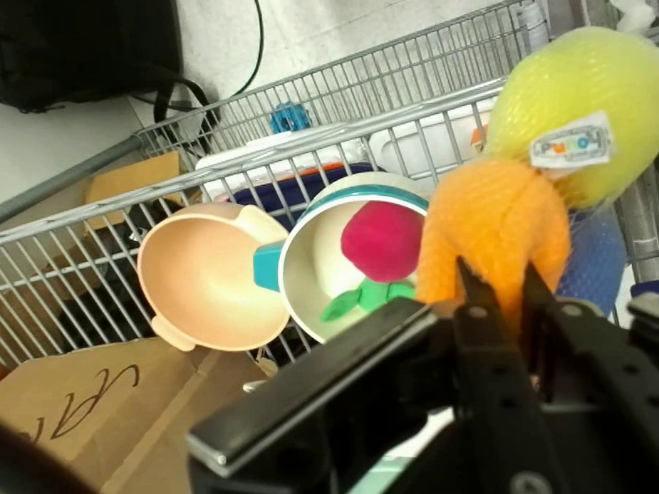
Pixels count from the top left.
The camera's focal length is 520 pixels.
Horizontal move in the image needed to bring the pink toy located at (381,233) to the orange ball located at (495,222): right.
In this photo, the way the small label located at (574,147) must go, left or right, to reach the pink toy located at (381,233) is left.
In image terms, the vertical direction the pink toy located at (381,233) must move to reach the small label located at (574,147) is up.
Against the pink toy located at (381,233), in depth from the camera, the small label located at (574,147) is closer.
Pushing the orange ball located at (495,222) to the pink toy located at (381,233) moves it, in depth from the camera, farther
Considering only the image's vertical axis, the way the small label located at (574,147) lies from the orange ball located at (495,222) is up.
